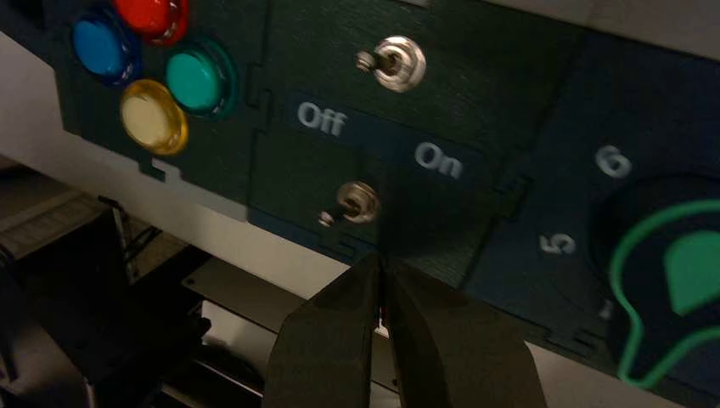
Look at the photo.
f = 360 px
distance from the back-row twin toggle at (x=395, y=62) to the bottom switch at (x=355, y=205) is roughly 2.2 in
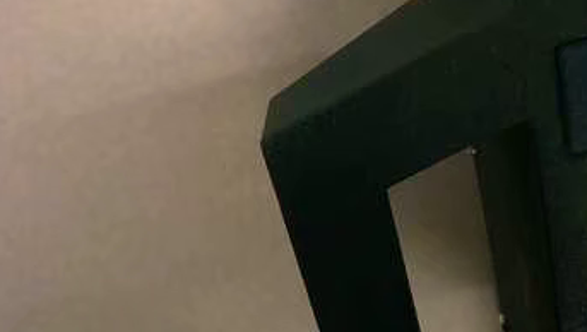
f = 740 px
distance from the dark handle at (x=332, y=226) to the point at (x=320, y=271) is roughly 0.3 in
